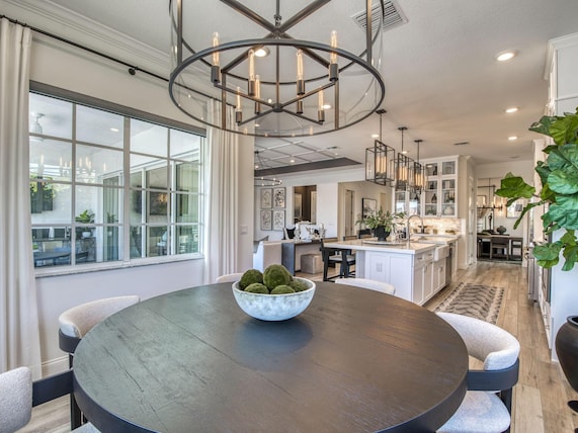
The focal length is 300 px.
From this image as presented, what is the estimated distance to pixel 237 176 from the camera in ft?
11.9

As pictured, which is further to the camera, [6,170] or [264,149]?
[264,149]

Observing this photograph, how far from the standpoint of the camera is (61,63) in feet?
7.76

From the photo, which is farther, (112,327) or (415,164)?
(415,164)

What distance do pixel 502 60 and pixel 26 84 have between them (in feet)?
13.8

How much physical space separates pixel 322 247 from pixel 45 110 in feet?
13.5

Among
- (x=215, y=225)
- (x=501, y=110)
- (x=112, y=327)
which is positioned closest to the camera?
(x=112, y=327)

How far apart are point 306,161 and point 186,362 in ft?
27.8

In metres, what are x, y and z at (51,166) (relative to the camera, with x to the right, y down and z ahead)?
(-2.00, -0.42, 2.46)

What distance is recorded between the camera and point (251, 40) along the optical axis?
39.7 inches

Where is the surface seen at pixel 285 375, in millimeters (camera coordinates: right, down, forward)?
(-10, 474, 892)

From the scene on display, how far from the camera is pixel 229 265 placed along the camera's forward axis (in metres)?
3.57

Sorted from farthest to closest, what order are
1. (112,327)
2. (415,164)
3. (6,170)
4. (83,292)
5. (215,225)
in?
(415,164) → (215,225) → (83,292) → (6,170) → (112,327)

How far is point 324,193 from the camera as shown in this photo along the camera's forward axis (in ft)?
33.0

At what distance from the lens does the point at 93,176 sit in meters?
2.70

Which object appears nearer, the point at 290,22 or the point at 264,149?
the point at 290,22

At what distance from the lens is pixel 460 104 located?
14.1 ft

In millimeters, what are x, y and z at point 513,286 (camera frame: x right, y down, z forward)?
(4301, 1349, 5879)

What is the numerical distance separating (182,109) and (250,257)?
257 centimetres

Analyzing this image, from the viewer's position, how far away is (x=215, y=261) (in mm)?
3404

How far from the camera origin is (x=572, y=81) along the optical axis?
108 inches

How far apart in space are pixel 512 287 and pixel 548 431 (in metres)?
4.67

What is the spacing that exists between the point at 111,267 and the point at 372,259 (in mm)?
3151
